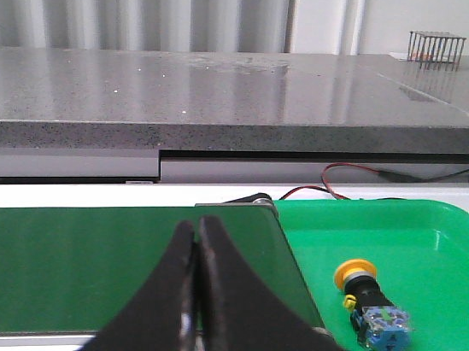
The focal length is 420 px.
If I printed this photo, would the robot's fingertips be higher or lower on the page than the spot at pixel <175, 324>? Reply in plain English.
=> The robot's fingertips are higher in the photo.
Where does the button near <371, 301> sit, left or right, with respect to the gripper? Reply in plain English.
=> Hmm, right.
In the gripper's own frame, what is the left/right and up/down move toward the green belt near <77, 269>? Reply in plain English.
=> The gripper should go 9.0 cm left and 13.3 cm down.
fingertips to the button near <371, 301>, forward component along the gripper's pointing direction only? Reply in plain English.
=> About 17.8 cm along the axis.
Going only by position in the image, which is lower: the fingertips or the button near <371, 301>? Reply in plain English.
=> The button near <371, 301> is lower in the image.
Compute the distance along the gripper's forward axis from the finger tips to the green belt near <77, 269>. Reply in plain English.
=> Estimated 16.2 cm.
